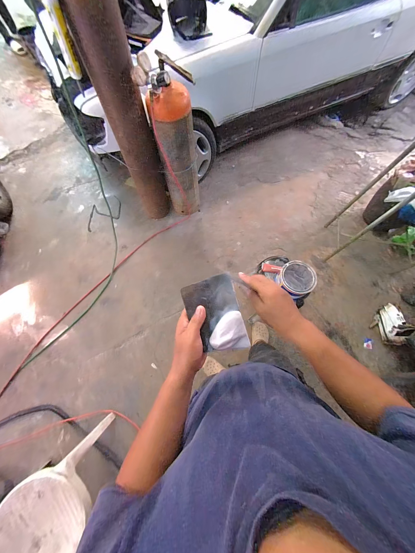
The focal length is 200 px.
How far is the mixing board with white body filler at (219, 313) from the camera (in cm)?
36.0
